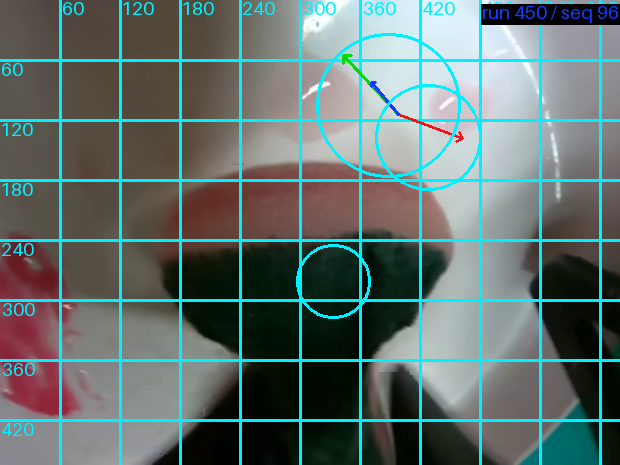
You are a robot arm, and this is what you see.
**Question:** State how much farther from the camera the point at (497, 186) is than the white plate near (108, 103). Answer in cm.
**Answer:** Looks like 2.1 cm.

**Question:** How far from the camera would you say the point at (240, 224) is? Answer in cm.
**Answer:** That's 7.2 cm.

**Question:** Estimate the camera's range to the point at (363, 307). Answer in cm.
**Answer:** Approximately 6.7 cm.

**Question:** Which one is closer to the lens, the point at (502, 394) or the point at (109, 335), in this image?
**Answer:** It looks like the point at (109, 335) is nearer.

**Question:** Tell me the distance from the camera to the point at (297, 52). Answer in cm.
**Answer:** About 7.7 cm from the camera.

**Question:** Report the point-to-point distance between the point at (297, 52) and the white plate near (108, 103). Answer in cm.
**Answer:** Best guess: 3.5 cm.

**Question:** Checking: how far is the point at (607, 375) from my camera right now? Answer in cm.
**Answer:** About 9.3 cm.

